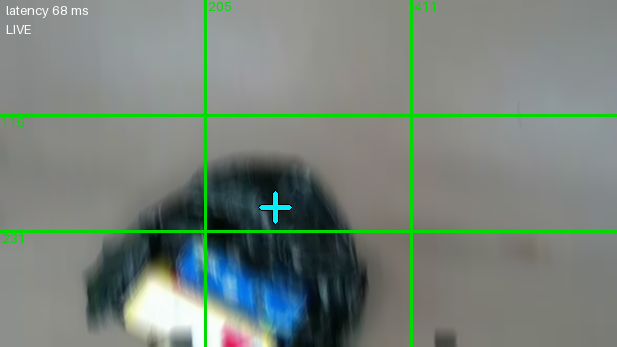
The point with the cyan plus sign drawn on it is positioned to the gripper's left.
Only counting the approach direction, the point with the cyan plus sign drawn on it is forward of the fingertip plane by 33.5 cm.
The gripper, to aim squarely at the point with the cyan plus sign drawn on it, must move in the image up.
